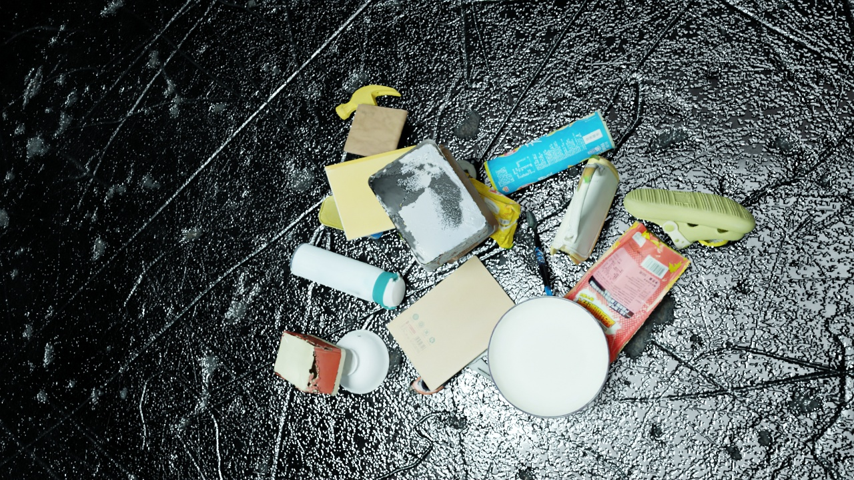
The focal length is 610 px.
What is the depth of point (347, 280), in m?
1.115
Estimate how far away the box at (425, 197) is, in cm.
102.9
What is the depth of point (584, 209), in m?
0.925
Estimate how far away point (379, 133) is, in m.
1.161
